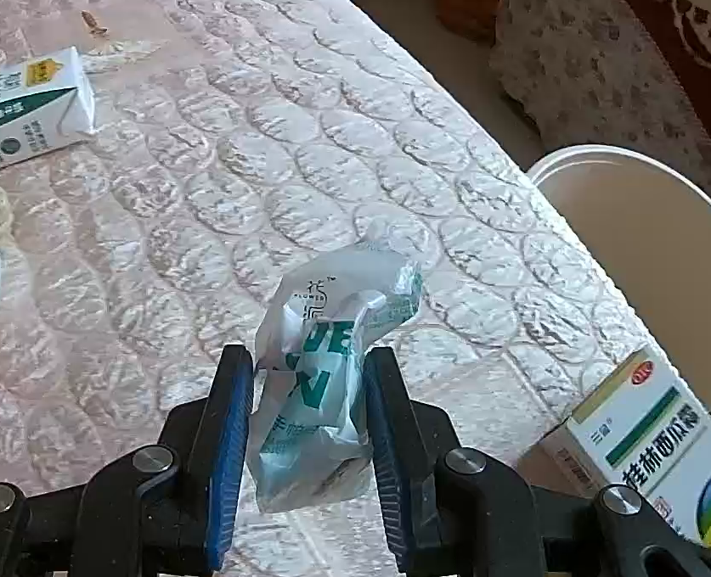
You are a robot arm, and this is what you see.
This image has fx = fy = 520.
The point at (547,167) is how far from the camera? 0.399 m.
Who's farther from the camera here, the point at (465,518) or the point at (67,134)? The point at (67,134).
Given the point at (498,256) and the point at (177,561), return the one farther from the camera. The point at (498,256).
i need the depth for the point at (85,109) 0.230 m.
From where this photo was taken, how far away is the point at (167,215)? 0.228 m.
